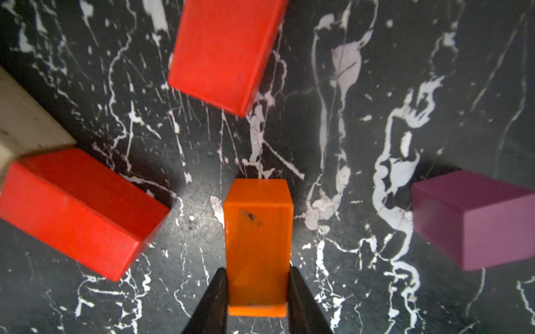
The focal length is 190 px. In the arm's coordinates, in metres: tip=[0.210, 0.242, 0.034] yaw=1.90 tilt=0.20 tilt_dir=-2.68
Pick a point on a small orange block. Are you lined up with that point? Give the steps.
Small orange block: at (257, 231)
Going straight down, the gripper lands at: (270, 277)
Error right in the image ≈ -0.006 m
Error up in the image ≈ 0.029 m
Image right, in the arm's axes = (cos(yaw), sin(yaw)) = (cos(1.90), sin(1.90)) = (-0.323, 0.946)
Image up, in the arm's axes = (-sin(yaw), cos(yaw)) = (-0.946, -0.323)
Move = error right * image right + error up * image up = -0.006 * (-0.323, 0.946) + 0.029 * (-0.946, -0.323) = (-0.025, -0.015) m
Goal = tip + move = (0.210, 0.242) + (-0.025, -0.015) = (0.185, 0.227) m
Length of the move = sqrt((-0.025)^2 + (-0.015)^2) = 0.029 m
Lined up (within 0.02 m)? 0.029 >= 0.02, so no
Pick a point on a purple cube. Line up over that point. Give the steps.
Purple cube: at (475, 220)
Going straight down, the gripper lands at: (270, 277)
Error right in the image ≈ 0.085 m
Error up in the image ≈ 0.034 m
Image right, in the arm's axes = (cos(yaw), sin(yaw)) = (cos(1.90), sin(1.90)) = (-0.323, 0.946)
Image up, in the arm's axes = (-sin(yaw), cos(yaw)) = (-0.946, -0.323)
Move = error right * image right + error up * image up = 0.085 * (-0.323, 0.946) + 0.034 * (-0.946, -0.323) = (-0.060, 0.069) m
Goal = tip + move = (0.210, 0.242) + (-0.060, 0.069) = (0.150, 0.311) m
Length of the move = sqrt((-0.060)^2 + 0.069^2) = 0.091 m
Lined up before moving (within 0.02 m)? 0.091 >= 0.02, so no
